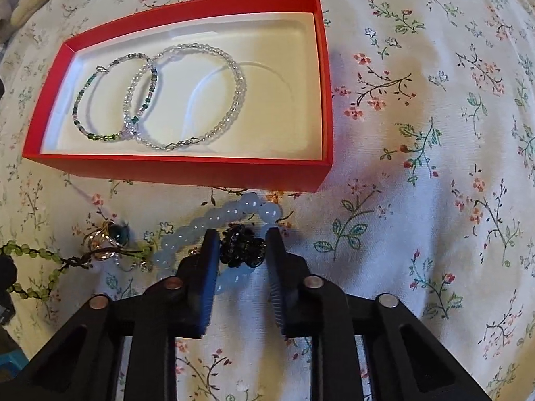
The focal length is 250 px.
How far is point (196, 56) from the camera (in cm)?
12.4
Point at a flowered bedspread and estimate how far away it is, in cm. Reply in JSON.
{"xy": [438, 206], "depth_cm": 11.0}
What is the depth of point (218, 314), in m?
0.13
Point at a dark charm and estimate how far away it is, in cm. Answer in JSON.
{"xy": [241, 246], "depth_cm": 12.9}
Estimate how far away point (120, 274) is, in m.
0.14
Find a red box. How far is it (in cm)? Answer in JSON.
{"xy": [243, 3], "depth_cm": 11.0}
